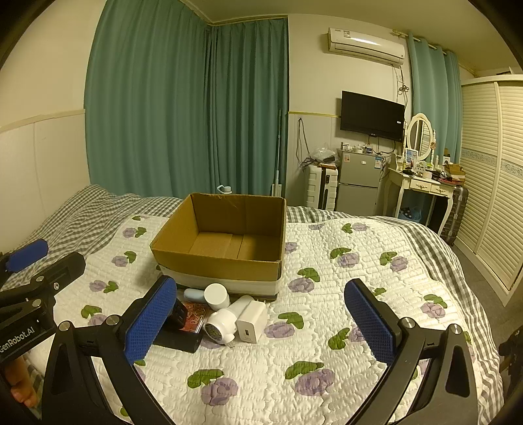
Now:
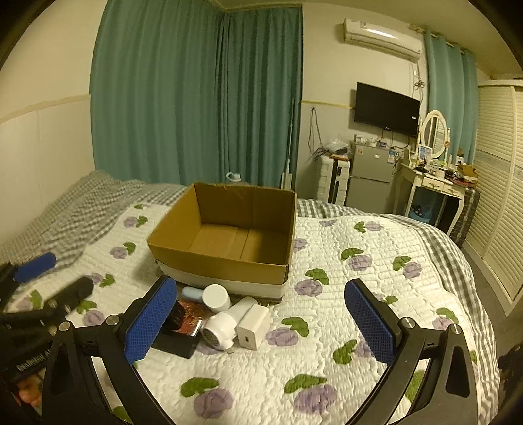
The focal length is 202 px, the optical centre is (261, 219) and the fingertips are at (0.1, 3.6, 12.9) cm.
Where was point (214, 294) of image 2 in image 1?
[214, 292]
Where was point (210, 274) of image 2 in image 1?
[209, 275]
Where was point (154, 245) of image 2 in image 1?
[156, 249]
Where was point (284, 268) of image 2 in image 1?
[277, 264]
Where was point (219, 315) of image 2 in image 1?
[220, 311]
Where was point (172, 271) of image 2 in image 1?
[173, 273]
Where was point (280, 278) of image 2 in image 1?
[274, 274]
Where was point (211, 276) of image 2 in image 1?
[210, 277]
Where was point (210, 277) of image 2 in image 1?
[209, 277]
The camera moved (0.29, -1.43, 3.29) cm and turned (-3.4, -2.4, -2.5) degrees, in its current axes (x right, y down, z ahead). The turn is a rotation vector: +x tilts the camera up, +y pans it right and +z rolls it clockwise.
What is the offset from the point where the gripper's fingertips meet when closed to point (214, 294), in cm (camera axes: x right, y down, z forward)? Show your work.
In image 1: (214, 292)
Lens distortion: small
With the camera's turn undone = (214, 292) rotated by (3.4, 2.4, 2.5) degrees = (221, 276)
Shift in y = 276 - 294 = -18 px
Pixels from centre = 276 - 219 = 57 px
Depth = (focal length * move down - pixels from centre * move ahead) / shift = (202 * (-1.43) - 57 * 3.29) / (-18) = (-288.86 - 187.53) / (-18) = -476.39 / (-18) = 26.5 cm
Right of the camera: about -6.6 cm
Down from the camera: about 10.5 cm
From the fingertips = (right, down, depth) - fingertips = (-6.6, 10.5, 26.5) - (0.1, 3.6, 12.9) = (-6.7, 6.9, 13.6) cm
Between the fingers? no
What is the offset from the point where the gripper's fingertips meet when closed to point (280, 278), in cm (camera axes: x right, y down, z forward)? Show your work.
In image 1: (274, 274)
Lens distortion: small
With the camera's turn undone = (274, 274) rotated by (3.4, 2.4, 2.5) degrees = (280, 262)
Shift in y = 262 - 278 = -16 px
Pixels from centre = 262 - 219 = 43 px
Depth = (focal length * move down - pixels from centre * move ahead) / shift = (202 * (-1.43) - 43 * 3.29) / (-16) = (-288.86 - 141.47) / (-16) = -430.33 / (-16) = 26.9 cm
Right of the camera: about 2.6 cm
Down from the camera: about 8.0 cm
From the fingertips = (right, down, depth) - fingertips = (2.6, 8.0, 26.9) - (0.1, 3.6, 12.9) = (2.5, 4.4, 14.0) cm
Between the fingers? no
